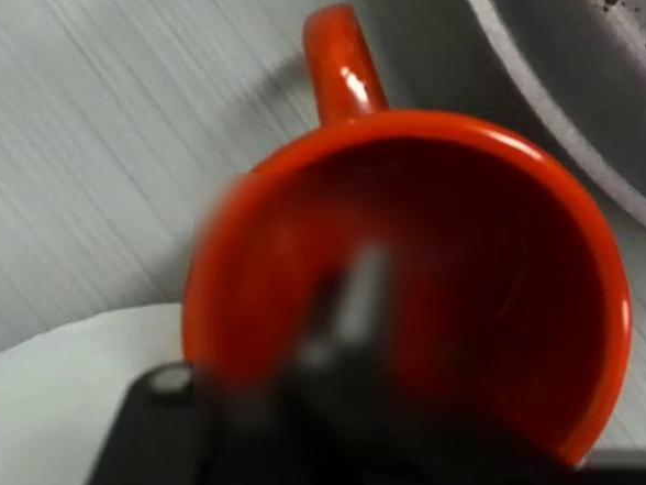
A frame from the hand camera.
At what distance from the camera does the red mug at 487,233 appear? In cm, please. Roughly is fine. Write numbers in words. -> twenty centimetres
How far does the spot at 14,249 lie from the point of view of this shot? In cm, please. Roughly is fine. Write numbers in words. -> twenty-five centimetres
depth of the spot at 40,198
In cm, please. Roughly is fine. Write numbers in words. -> twenty-four centimetres
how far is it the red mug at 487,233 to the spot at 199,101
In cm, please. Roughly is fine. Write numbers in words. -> nine centimetres
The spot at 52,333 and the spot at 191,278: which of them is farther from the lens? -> the spot at 52,333
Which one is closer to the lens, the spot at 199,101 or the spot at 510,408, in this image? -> the spot at 510,408
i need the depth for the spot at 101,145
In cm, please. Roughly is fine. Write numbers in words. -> twenty-four centimetres
